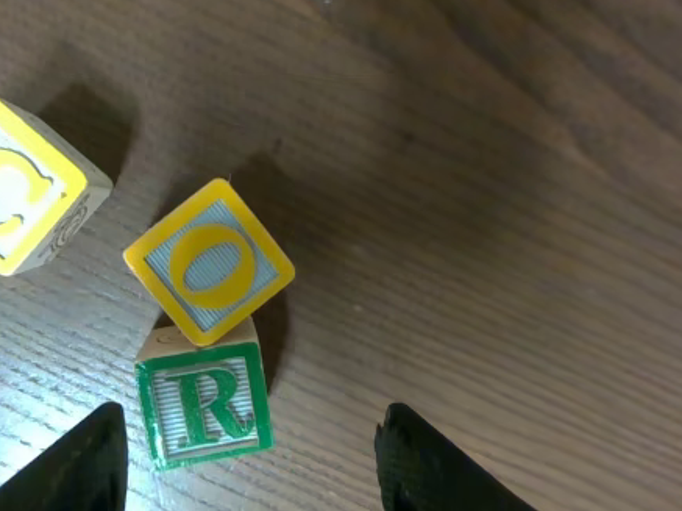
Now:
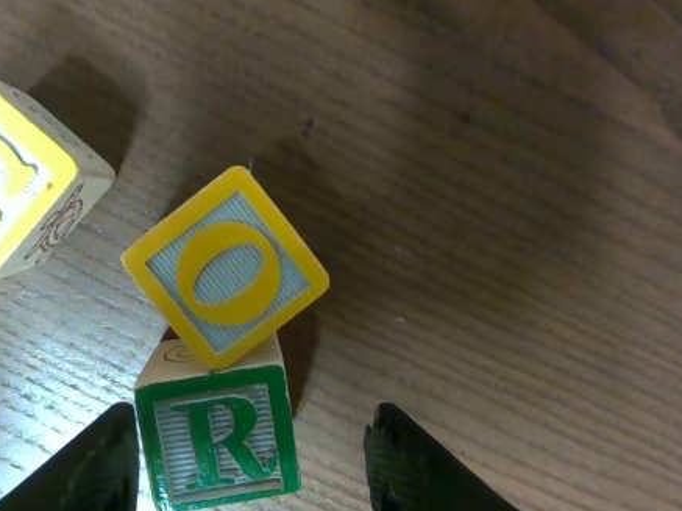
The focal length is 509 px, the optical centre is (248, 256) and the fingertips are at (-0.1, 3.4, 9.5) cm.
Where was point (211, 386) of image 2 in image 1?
[198, 360]
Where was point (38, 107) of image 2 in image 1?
[48, 128]
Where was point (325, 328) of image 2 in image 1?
[295, 317]
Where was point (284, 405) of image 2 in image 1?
[259, 375]
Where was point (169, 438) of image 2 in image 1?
[163, 405]
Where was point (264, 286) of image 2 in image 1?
[241, 277]
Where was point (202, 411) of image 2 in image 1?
[191, 381]
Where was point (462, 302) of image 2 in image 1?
[410, 292]
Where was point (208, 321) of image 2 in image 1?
[195, 305]
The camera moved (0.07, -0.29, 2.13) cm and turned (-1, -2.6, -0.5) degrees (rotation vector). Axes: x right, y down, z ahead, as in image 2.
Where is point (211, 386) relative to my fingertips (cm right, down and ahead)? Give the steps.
Match in image 1: (198, 360)
Lens distortion: small
Corrected for the turn = (198, 360) rotated by (1, 2.6, 0.5) degrees = (221, 350)
Parallax in y = 350 - 386 = -36 px
Pixels from centre = 350 - 256 = 94 px
Depth = (focal length * move down - pixels from centre * move ahead) / parallax = (509 * (-0.29) - 94 * 2.13) / (-36) = (-147.61 - 200.22) / (-36) = -347.83 / (-36) = 9.7 cm
Right of the camera = (x - centre x) * depth / focal length = (211 - 248) * 9.7 / 509 = -0.7 cm
Down from the camera = (y - centre y) * depth / focal length = (386 - 256) * 9.7 / 509 = 2.5 cm
Offset = (right, down, depth) - fingertips = (-0.7, 2.5, 9.7) - (-0.1, 3.4, 9.5) = (-0.6, -0.9, 0.2) cm
Between the fingers? maybe
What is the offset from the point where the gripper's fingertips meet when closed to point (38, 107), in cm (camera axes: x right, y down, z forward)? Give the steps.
Match in image 1: (48, 128)
Lens distortion: small
Corrected for the turn = (48, 128) rotated by (1, 2.6, 0.5) degrees = (75, 119)
Parallax in x = 75 - 38 = 37 px
Pixels from centre = 75 - 248 = -173 px
Depth = (focal length * move right - pixels from centre * move ahead) / parallax = (509 * 0.07 - (-173) * 2.13) / 37 = (35.63 - (-368.49)) / 37 = 404.12 / 37 = 10.9 cm
Right of the camera = (x - centre x) * depth / focal length = (38 - 248) * 10.9 / 509 = -4.5 cm
Down from the camera = (y - centre y) * depth / focal length = (107 - 256) * 10.9 / 509 = -3.2 cm
Offset = (right, down, depth) - fingertips = (-4.5, -3.2, 10.9) - (-0.1, 3.4, 9.5) = (-4.4, -6.6, 1.4) cm
Between the fingers? no
